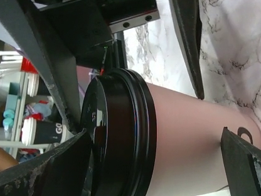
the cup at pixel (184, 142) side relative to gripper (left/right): right
